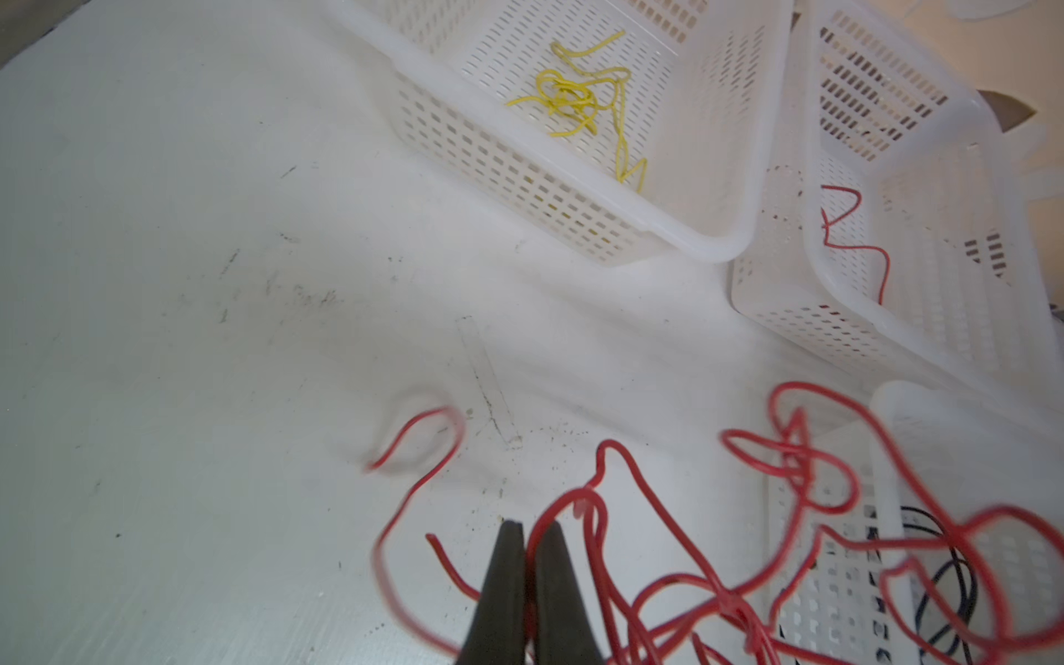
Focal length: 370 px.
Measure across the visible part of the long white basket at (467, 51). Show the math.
Physical size ≈ 24.9 cm
Edge pixels: (397, 132), (771, 132)
Size in the image = 771 − 397 = 374 px
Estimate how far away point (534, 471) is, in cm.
24.1
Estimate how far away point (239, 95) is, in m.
0.244
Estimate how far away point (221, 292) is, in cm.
21.1
